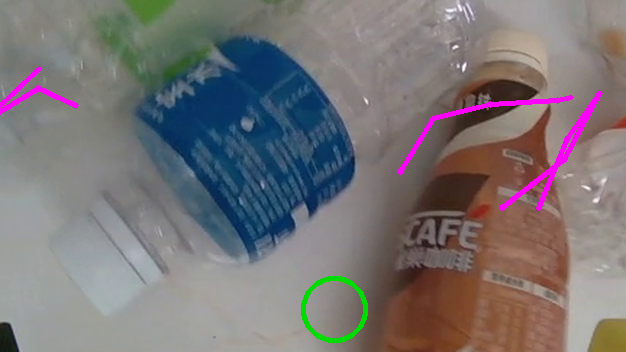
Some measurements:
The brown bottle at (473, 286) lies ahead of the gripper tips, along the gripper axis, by 0.07 m.
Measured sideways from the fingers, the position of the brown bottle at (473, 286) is 0.05 m to the right.
